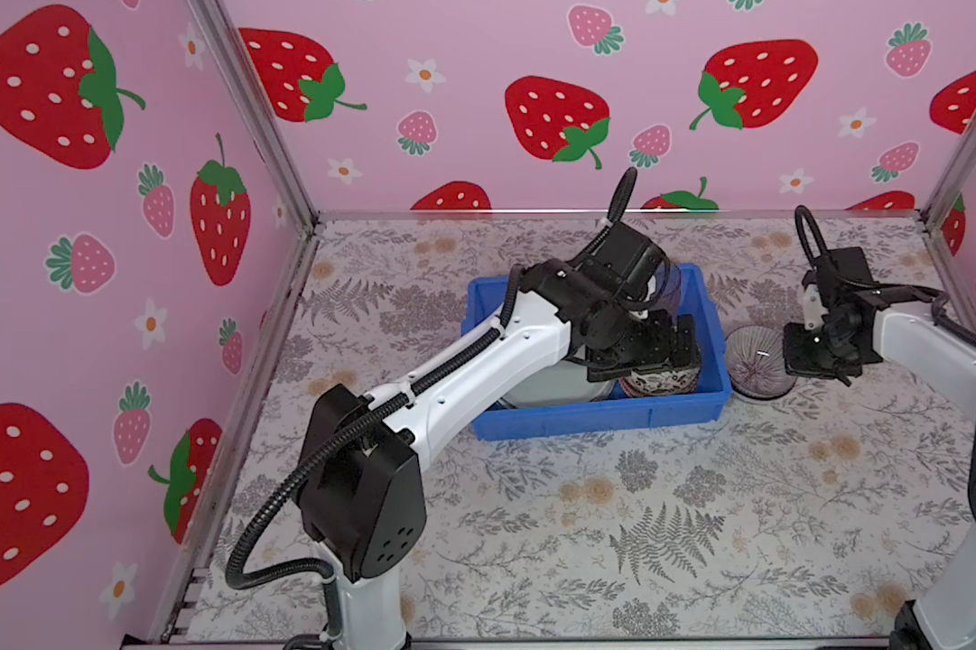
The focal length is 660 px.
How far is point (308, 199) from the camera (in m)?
1.236
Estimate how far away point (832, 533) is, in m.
0.871
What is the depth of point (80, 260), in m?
0.722
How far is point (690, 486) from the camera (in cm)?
91.2
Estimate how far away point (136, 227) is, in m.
0.828
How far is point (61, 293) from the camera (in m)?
0.698
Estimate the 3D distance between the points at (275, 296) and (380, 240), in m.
0.209
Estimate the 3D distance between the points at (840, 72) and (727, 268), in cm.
36.8
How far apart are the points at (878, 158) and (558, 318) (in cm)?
86.0
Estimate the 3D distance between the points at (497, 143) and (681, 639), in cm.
81.2
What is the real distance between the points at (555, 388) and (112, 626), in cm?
59.6
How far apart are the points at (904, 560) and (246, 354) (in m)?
1.020
